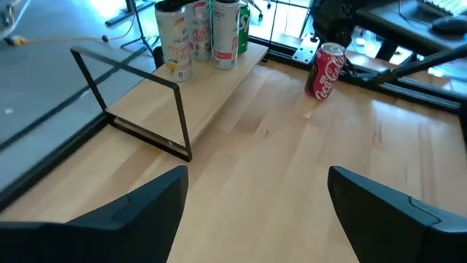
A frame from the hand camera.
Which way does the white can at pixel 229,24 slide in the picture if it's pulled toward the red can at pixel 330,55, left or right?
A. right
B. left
A
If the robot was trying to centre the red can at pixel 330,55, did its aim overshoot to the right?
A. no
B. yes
A
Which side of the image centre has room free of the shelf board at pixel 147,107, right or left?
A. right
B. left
A
